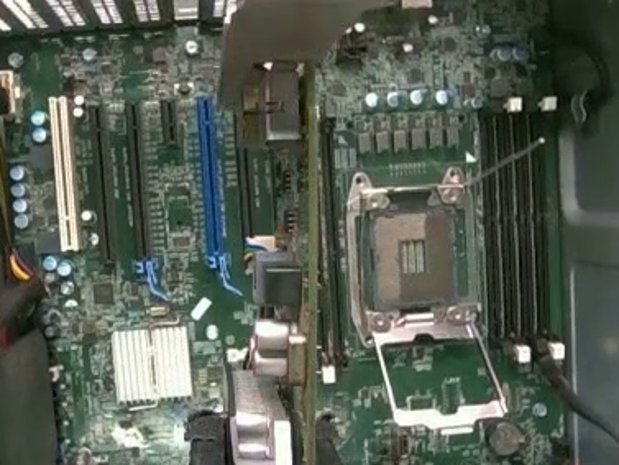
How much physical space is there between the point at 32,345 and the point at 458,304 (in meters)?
0.24

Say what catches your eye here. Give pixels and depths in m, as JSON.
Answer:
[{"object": "processor socket", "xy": [414, 252], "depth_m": 0.393}, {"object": "motherboard", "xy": [142, 166], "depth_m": 0.361}]

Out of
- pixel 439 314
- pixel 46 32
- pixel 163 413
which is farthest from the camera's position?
pixel 439 314

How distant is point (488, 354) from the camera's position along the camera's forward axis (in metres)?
0.41

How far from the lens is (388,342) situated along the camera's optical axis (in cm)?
38.1

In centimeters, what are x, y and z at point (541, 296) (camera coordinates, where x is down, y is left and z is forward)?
(3.8, -13.6, 40.5)

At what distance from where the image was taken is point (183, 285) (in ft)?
1.22

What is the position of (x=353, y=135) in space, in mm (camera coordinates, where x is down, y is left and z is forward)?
(-56, -25, 385)

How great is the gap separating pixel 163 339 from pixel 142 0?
184 mm

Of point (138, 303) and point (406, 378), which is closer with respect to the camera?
point (138, 303)

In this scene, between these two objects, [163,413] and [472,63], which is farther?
[472,63]

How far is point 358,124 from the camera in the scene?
385 mm

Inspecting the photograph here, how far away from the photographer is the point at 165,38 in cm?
36.4

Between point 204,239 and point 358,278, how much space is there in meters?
0.09

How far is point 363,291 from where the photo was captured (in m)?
0.39

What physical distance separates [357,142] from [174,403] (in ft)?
0.61

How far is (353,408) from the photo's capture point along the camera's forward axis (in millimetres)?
392

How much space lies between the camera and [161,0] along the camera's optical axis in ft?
1.05
